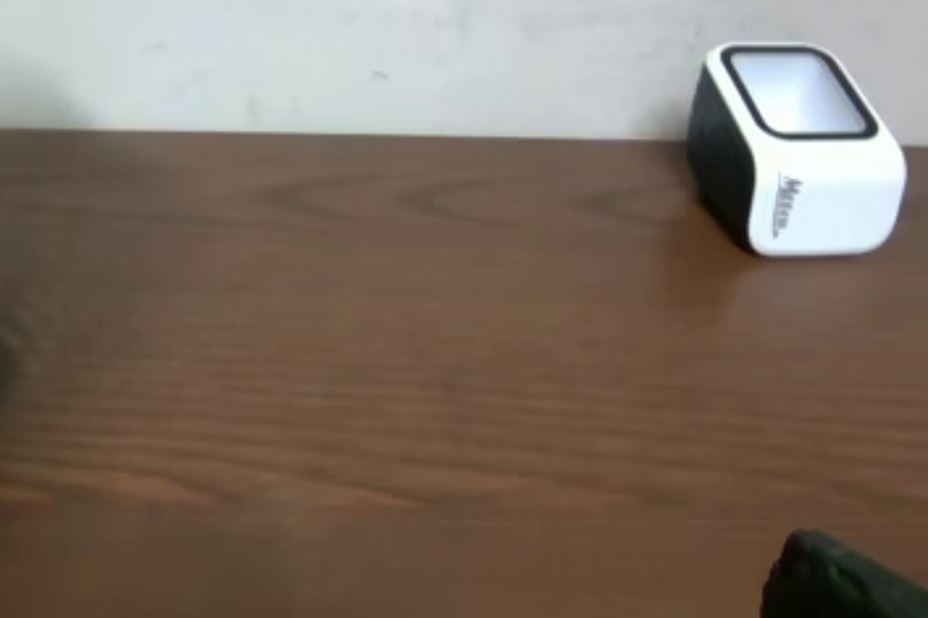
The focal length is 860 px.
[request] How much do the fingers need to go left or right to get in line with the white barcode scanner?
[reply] right: 23.4 cm
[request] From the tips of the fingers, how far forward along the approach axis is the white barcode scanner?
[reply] around 36.2 cm
